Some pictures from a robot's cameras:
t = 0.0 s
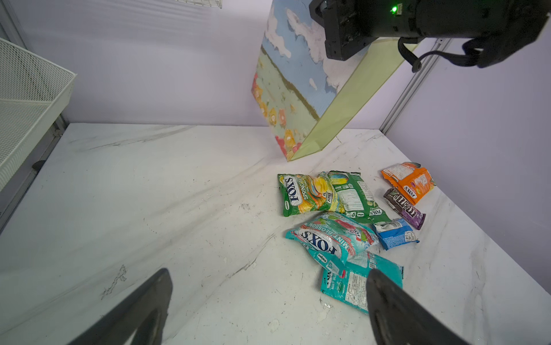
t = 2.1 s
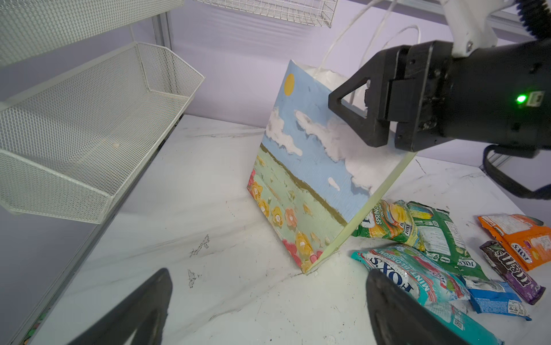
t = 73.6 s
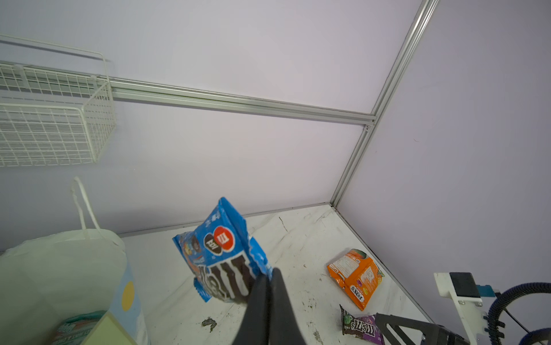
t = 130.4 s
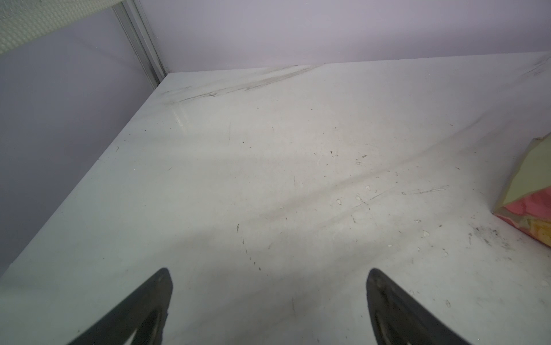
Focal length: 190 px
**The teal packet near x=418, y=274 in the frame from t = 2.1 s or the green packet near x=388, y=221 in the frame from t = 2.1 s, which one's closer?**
teal packet

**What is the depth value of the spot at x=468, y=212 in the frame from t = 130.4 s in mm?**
166

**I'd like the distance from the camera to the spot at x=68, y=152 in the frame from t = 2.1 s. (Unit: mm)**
286

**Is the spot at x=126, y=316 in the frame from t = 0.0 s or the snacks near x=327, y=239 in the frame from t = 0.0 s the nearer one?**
spot at x=126, y=316 in the frame from t = 0.0 s

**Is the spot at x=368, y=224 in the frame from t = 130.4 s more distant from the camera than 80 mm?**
Yes

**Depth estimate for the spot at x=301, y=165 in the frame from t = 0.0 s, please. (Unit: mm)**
600

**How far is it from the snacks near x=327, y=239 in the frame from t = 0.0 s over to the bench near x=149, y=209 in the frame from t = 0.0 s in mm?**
367

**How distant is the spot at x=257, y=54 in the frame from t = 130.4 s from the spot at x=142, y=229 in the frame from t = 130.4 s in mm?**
355

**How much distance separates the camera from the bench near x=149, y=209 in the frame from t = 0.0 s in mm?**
399

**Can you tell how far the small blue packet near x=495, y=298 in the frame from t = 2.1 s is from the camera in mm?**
374

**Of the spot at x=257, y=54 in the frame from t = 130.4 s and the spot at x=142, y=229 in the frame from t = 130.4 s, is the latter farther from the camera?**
No

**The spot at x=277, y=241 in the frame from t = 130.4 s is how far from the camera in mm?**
166

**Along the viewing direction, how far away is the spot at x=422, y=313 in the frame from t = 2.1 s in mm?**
66

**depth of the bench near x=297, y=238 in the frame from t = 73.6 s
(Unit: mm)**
690

